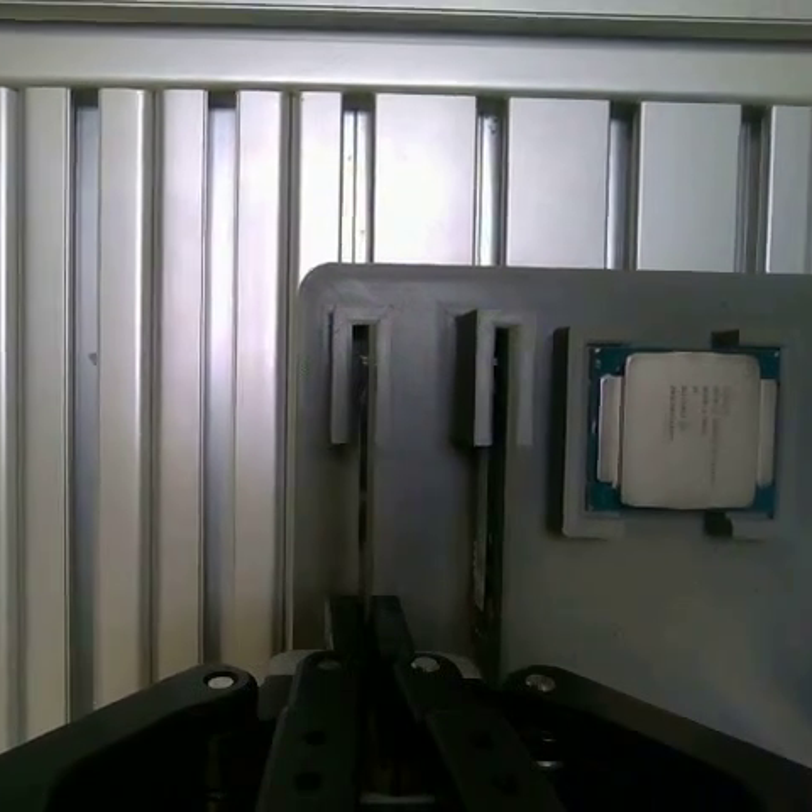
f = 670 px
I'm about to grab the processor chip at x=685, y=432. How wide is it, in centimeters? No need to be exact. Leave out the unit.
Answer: 5
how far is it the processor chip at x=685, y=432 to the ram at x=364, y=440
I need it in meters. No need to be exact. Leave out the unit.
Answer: 0.09
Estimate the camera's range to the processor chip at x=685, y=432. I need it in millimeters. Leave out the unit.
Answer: 178
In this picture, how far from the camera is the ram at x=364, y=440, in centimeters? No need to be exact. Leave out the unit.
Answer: 18
